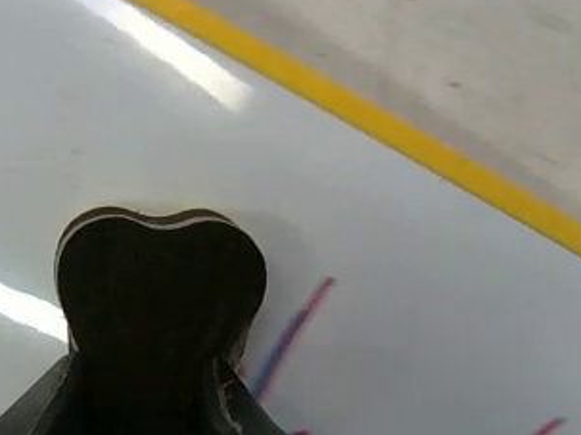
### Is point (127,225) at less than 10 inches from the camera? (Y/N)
Y

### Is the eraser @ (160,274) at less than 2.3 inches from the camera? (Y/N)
N

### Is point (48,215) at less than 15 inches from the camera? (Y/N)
Y

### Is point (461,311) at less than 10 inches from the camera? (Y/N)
Y

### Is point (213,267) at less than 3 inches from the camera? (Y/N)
N

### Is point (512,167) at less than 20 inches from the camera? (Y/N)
Y

